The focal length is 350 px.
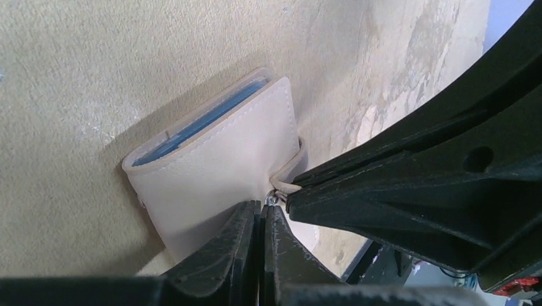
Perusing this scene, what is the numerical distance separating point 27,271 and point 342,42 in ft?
0.610

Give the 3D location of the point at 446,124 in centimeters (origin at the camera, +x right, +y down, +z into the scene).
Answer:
(6.0, -1.0, 11.5)

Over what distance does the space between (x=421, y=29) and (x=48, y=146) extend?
0.306 m

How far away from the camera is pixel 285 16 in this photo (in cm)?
16.3

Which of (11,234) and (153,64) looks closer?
(11,234)

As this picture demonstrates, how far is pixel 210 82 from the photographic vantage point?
5.47 inches

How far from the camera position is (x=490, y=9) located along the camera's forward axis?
52.3 cm

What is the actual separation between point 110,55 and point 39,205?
0.049 m

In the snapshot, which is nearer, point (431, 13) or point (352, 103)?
point (352, 103)

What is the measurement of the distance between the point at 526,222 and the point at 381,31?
0.173 m

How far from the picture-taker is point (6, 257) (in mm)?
98

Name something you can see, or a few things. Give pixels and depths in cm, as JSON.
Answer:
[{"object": "card holder", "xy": [215, 156], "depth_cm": 12.9}, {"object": "bluish strip", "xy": [199, 124], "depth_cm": 13.1}]

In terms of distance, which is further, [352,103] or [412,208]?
[352,103]

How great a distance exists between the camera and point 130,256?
0.129 m

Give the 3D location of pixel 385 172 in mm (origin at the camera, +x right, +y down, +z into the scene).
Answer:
(42, 7, 124)

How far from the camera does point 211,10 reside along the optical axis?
131mm

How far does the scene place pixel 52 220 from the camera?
105mm

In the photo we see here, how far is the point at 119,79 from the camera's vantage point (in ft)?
0.363
